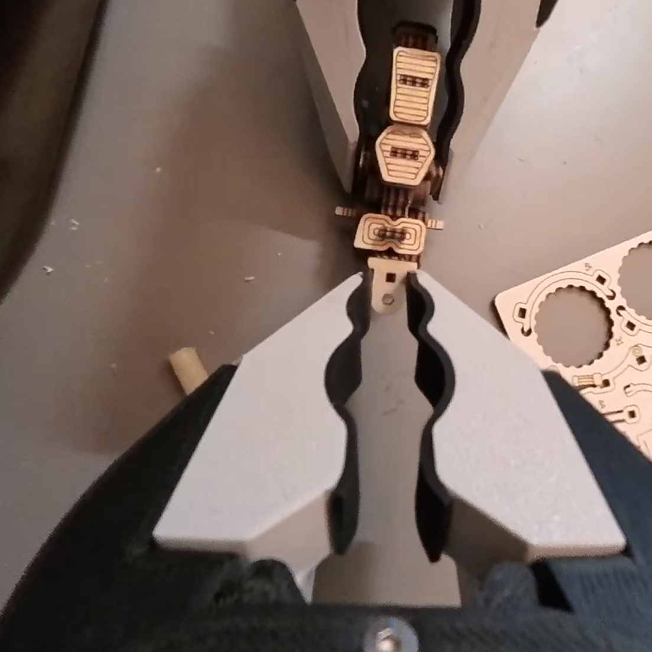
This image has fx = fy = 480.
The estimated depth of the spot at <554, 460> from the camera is 7.1 cm.
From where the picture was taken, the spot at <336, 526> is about 7.4 cm away.
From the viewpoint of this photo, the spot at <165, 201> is 19.9 cm away.
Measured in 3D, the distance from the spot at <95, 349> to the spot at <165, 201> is 6.3 cm.
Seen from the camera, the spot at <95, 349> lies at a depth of 19.6 cm.
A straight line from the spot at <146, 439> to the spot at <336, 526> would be 3.5 cm long.
